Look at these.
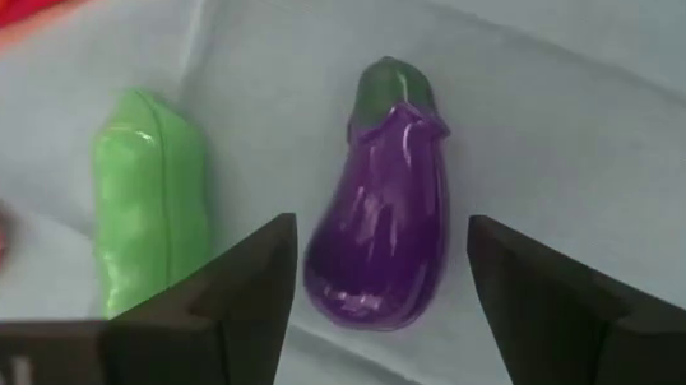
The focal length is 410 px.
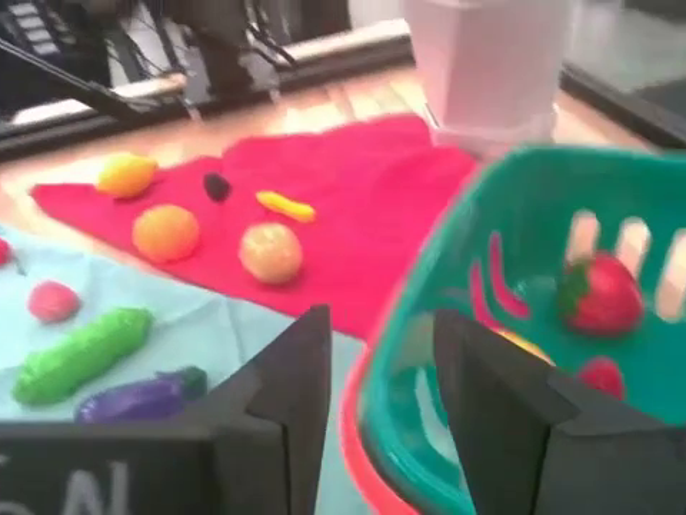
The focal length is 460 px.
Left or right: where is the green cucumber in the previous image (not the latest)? left
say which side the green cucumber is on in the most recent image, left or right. left
